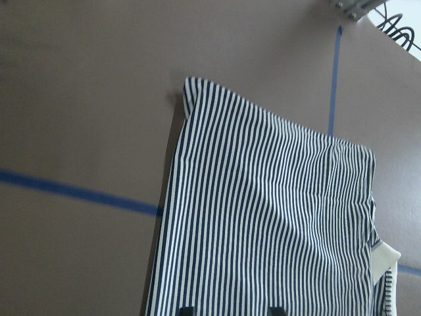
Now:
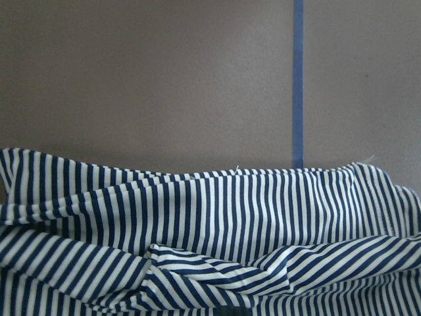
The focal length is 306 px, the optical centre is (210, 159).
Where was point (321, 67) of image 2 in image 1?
[342, 118]
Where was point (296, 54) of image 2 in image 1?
[330, 107]
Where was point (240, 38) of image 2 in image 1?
[302, 92]
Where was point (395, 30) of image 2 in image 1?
[383, 98]
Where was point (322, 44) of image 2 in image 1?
[344, 102]
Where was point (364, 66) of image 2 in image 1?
[365, 120]
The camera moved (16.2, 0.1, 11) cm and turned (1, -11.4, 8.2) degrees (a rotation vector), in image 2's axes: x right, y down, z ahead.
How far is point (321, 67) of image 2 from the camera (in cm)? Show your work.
Match in image 1: (342, 118)
Lens distortion: small
Without the rotation = (342, 118) rotated by (-1, 11.4, -8.2) degrees = (413, 94)
Shift in x = 413 - 321 = 92 px
Pixels from centre = 413 - 210 = 203 px
Depth = (focal length × move right - pixels from centre × move ahead) / shift = (306 × 16.2 - 203 × 11) / 92 = (4957.2 - 2233) / 92 = 2724.2 / 92 = 29.6 cm
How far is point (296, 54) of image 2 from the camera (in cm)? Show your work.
Match in image 1: (330, 107)
Lens distortion: small
Without the rotation = (330, 107) rotated by (-1, 11.4, -8.2) degrees = (397, 84)
Shift in x = 397 - 296 = 101 px
Pixels from centre = 397 - 210 = 187 px
Depth = (focal length × move right - pixels from centre × move ahead) / shift = (306 × 16.2 - 187 × 11) / 101 = (4957.2 - 2057) / 101 = 2900.2 / 101 = 28.7 cm
